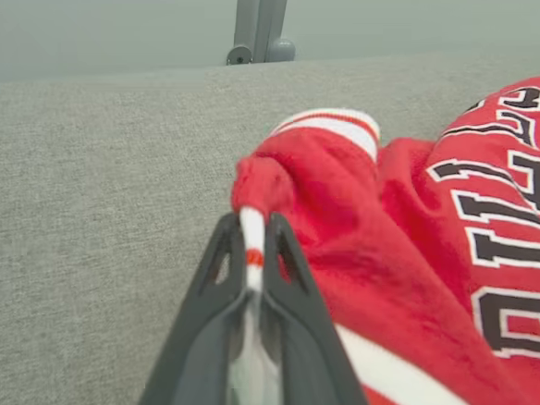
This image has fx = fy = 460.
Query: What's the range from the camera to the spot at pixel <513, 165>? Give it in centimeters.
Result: 19.0
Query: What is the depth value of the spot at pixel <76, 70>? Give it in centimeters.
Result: 56.1
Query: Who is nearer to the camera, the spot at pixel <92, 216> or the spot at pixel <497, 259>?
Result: spot at pixel <497, 259>
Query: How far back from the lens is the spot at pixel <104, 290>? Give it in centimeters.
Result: 16.7
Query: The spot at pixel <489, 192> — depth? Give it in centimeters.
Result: 17.1
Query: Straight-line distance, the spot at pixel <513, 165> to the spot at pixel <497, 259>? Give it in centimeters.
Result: 5.4
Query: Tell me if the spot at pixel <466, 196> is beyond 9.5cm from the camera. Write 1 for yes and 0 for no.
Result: 1
